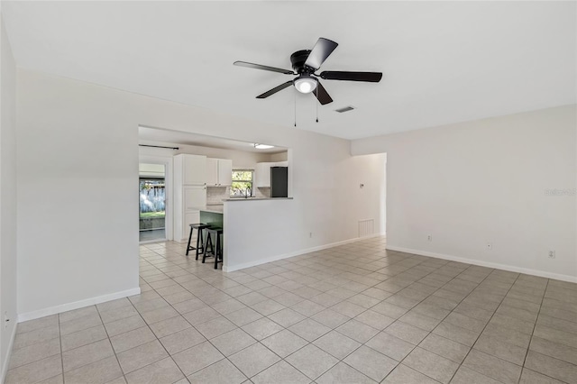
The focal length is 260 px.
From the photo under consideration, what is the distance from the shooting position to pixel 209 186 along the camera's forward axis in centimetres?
704

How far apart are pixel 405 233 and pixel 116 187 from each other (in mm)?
5451

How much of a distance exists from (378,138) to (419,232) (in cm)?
233

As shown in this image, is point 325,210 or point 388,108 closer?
point 388,108

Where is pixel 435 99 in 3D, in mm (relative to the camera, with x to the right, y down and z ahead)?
(2094, -1313, 3625)

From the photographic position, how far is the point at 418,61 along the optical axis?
8.36 feet

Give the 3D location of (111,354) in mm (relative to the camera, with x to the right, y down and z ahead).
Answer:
(-1482, 1361, 2135)

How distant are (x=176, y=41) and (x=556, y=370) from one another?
406 cm

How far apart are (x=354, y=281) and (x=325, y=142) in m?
3.28

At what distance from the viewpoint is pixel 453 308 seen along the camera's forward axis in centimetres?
295

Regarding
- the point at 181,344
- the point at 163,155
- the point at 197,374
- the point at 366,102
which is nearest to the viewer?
the point at 197,374

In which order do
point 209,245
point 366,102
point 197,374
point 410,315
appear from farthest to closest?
1. point 209,245
2. point 366,102
3. point 410,315
4. point 197,374

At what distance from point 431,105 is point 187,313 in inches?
173

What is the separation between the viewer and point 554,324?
8.51 ft

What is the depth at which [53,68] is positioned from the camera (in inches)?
107

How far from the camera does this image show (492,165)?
14.8 ft

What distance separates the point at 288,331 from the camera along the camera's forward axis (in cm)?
248

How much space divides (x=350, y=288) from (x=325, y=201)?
268 centimetres

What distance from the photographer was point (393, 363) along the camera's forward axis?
6.61ft

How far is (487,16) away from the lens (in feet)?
6.24

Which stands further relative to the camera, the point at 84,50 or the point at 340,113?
the point at 340,113

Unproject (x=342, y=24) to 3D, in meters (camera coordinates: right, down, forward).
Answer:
(0.42, -1.30, 1.98)

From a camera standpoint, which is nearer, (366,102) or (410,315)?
(410,315)
